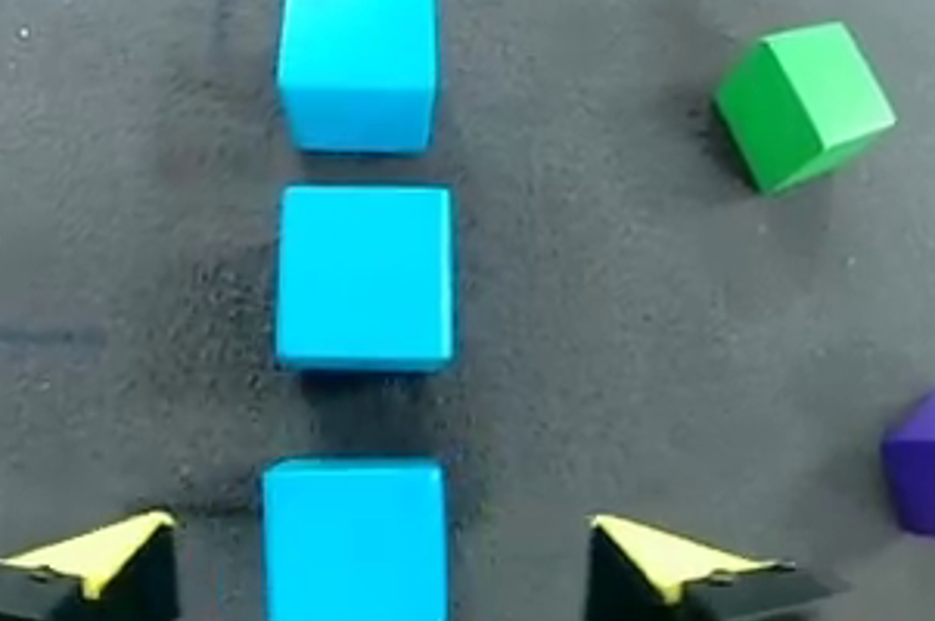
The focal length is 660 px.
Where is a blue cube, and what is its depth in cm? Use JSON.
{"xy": [358, 29], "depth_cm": 12.2}
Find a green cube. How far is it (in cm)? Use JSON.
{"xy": [799, 100], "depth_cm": 11.9}
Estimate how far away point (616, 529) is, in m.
0.10
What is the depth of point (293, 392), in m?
0.14
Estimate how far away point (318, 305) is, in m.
0.11
